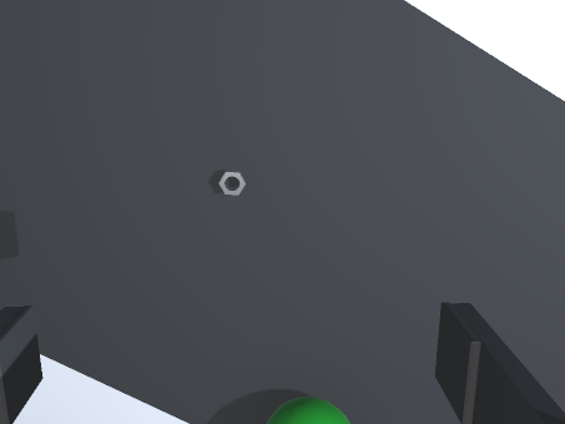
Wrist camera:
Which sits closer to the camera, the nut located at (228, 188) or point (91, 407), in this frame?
the nut located at (228, 188)
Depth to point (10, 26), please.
25.2 cm
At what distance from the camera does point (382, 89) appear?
27.1 cm
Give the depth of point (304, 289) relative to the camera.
30.8 cm
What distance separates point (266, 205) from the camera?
29.0 cm
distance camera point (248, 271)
30.3 cm
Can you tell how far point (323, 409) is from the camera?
30.2 cm
